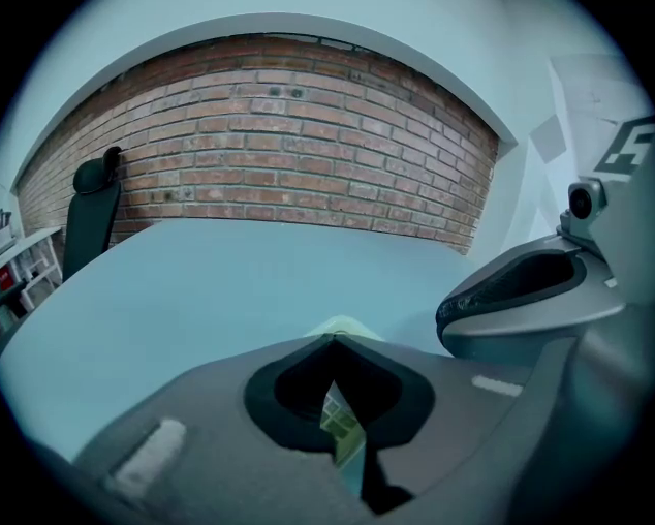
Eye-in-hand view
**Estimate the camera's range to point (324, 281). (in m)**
0.263 metres.

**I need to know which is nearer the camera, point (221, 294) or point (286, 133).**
Point (221, 294).

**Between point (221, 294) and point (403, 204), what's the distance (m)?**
0.658 metres.

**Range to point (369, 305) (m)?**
0.224 metres.

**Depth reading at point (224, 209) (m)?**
0.473 metres.

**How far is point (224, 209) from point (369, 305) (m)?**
0.550 metres.

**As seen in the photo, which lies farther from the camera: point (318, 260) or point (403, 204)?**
Point (403, 204).

